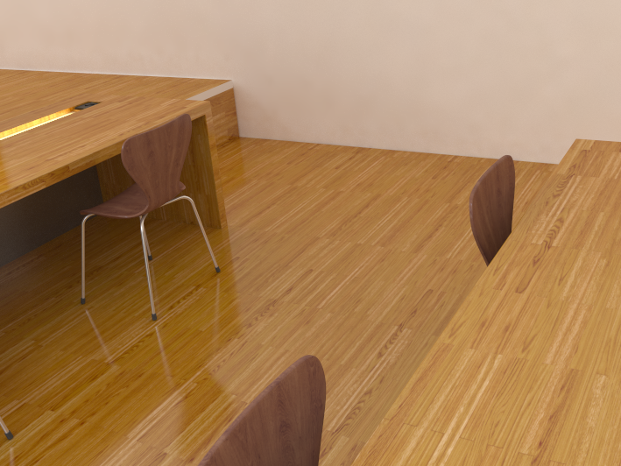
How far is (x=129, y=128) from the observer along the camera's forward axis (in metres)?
3.16

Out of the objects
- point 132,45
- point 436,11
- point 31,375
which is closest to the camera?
point 31,375

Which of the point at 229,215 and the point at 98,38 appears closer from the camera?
the point at 229,215

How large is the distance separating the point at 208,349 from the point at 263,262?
0.67 metres

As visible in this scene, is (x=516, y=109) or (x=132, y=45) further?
(x=132, y=45)

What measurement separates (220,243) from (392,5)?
65.9 inches

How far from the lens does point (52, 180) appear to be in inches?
108

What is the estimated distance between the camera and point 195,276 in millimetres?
3242

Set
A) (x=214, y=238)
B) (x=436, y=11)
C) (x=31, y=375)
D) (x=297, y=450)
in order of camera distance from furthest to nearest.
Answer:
(x=436, y=11), (x=214, y=238), (x=31, y=375), (x=297, y=450)

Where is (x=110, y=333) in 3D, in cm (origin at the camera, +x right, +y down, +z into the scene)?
(-73, 36, 288)

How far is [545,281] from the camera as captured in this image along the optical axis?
170 centimetres

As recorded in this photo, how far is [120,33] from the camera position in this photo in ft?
17.0

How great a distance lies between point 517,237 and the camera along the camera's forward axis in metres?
1.91

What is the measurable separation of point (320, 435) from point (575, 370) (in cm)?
47

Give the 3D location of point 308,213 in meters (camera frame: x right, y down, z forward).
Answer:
(-0.01, -0.10, 3.75)

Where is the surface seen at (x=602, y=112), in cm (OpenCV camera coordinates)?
(148, -61, 386)

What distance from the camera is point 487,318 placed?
1.58m

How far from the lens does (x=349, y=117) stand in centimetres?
459

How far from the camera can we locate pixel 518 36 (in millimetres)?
3913

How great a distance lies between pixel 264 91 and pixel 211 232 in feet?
4.83

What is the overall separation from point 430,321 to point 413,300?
0.16 meters

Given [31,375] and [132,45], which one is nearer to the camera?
[31,375]

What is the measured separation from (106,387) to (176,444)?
420mm
